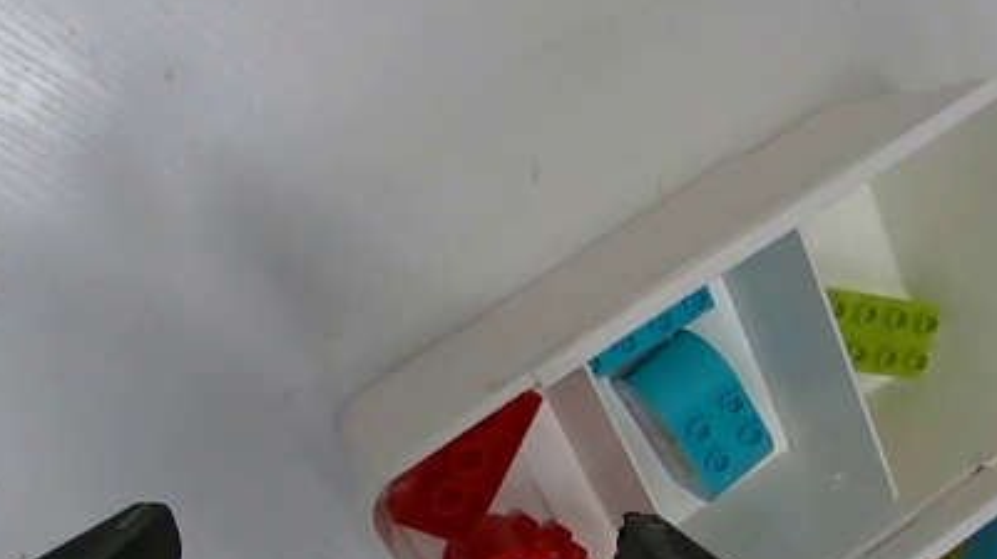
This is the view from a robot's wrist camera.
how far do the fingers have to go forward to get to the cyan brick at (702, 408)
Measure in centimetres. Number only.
14.9
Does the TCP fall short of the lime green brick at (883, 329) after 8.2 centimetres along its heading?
Yes
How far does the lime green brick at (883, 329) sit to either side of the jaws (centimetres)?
19.2 to the right
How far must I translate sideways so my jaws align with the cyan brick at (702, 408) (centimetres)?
10.7 to the right
